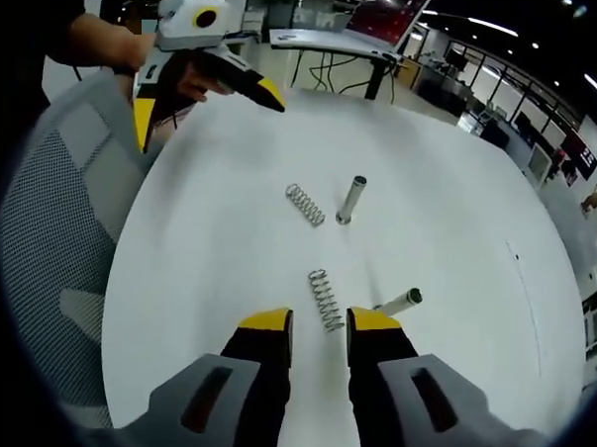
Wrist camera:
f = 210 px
distance camera pixel (311, 122)
No need to be exact. Spell it out. three hundred thirty-nine millimetres
Point to a leaning pin. (399, 304)
